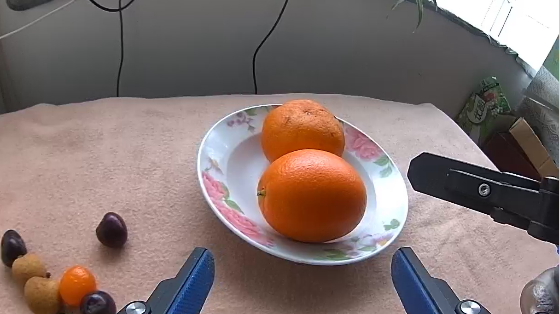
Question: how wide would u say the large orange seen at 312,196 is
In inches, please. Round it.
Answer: 3

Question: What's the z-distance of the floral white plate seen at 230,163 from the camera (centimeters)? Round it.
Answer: 23

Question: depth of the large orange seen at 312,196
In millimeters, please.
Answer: 169

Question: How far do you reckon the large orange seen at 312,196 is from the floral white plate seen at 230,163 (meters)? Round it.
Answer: 0.09

